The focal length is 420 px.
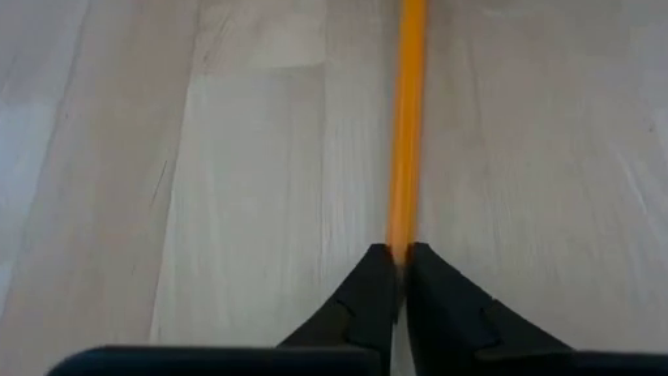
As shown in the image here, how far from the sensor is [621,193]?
86 mm

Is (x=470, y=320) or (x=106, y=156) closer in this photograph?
(x=470, y=320)

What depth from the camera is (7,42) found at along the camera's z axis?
0.441ft

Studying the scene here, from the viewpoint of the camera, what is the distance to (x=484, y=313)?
0.218ft

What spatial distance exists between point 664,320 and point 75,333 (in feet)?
0.39

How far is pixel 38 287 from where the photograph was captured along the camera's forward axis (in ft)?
0.33

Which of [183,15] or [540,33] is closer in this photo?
[540,33]

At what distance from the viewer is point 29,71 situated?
12.9cm

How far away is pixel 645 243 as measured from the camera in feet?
0.27

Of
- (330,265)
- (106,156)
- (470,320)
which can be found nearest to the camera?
(470,320)

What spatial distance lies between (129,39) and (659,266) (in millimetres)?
137

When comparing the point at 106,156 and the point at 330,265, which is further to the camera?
the point at 106,156

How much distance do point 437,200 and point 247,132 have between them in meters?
0.05

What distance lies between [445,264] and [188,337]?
2.18 inches

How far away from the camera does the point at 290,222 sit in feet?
0.30

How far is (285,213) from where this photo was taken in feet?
0.30

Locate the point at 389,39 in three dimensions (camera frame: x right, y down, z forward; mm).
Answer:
(13, -35, 100)

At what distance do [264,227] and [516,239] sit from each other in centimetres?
5.2

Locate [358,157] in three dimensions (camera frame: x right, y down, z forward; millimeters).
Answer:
(5, -7, 92)

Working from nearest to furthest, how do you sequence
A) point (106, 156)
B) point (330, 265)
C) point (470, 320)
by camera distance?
point (470, 320) → point (330, 265) → point (106, 156)

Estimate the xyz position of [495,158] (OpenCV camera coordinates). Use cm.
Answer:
(3.4, -0.6, 8.7)

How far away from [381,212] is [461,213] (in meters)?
0.02

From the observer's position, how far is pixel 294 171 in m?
0.09
